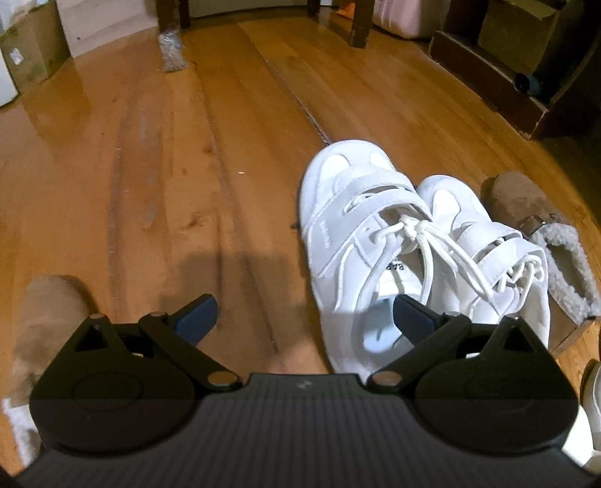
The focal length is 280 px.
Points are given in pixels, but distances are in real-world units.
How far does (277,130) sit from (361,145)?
132 millimetres

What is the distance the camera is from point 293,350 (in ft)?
0.67

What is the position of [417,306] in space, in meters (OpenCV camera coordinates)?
(0.052, 0.032, 0.118)

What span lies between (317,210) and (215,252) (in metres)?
0.10

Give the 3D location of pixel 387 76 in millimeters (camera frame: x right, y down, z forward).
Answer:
(159, -310, 463)

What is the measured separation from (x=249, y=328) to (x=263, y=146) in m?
0.21

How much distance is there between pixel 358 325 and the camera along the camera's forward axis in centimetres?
15.3

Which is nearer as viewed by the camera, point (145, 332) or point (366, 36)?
point (145, 332)

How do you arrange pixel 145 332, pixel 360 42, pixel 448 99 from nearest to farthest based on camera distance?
1. pixel 145 332
2. pixel 448 99
3. pixel 360 42

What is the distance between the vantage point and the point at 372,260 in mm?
161

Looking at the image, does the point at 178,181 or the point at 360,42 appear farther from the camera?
the point at 360,42

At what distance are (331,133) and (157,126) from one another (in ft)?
0.80

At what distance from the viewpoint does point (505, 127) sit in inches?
16.55

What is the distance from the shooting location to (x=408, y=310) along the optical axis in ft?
0.40

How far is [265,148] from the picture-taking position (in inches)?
12.58

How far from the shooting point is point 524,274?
0.15 metres

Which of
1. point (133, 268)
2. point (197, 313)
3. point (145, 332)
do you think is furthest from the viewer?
point (133, 268)

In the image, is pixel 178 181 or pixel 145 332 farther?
pixel 178 181

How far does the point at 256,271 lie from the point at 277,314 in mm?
43

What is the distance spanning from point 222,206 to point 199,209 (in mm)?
24

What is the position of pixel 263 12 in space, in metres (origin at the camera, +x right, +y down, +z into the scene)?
(-0.138, -0.735, 0.695)

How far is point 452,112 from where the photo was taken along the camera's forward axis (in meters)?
0.42

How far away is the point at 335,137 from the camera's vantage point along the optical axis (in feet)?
1.12
